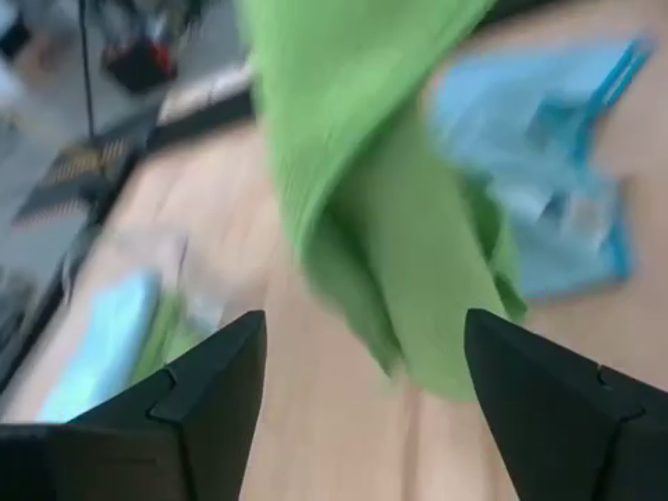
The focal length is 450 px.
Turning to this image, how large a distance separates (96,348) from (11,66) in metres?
6.077

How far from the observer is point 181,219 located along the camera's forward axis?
570 millimetres

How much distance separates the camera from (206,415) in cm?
6.7

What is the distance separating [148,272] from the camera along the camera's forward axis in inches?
14.82

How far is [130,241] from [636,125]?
56.9 cm

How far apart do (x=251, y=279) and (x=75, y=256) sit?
344 millimetres

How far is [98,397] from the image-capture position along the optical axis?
1.049ft

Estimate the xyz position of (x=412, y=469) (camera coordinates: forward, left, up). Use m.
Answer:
(0.265, -0.046, -0.130)

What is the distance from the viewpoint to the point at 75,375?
0.355m

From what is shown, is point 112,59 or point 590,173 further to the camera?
point 112,59

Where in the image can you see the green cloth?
(384,223)

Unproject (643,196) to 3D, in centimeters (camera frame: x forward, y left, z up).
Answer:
(29.9, -20.5, 3.5)

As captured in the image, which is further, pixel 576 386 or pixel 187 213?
pixel 187 213

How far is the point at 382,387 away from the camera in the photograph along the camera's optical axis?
30.5cm

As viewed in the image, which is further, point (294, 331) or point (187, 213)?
point (187, 213)

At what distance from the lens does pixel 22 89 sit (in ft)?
16.736

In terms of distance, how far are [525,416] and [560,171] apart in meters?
0.285

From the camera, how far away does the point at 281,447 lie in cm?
31.3
